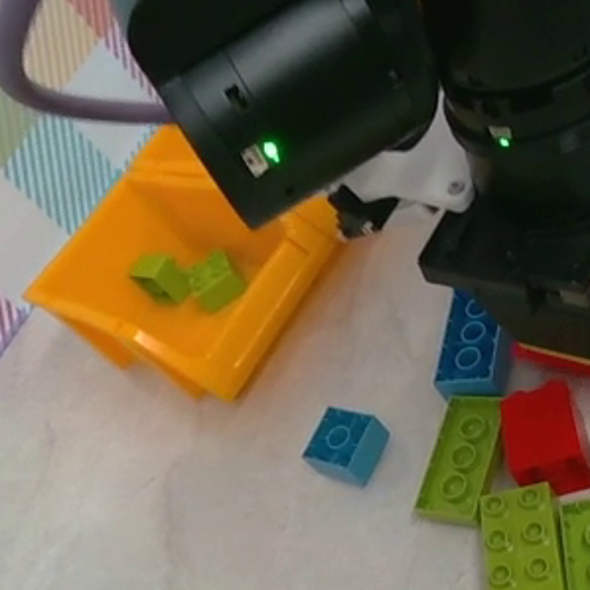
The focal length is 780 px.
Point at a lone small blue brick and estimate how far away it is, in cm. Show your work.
Pixel: (348, 442)
Endpoints: (317, 428), (380, 460)
Apparent span = √((380 - 317)² + (460 - 428)²) = 71 px
Physical span ≈ 3.8 cm
Depth = focal length × physical span / apparent span = 780 × 3.8 / 71 = 41.7 cm
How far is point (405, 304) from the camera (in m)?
0.462
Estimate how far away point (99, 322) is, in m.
0.457
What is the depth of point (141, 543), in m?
0.455
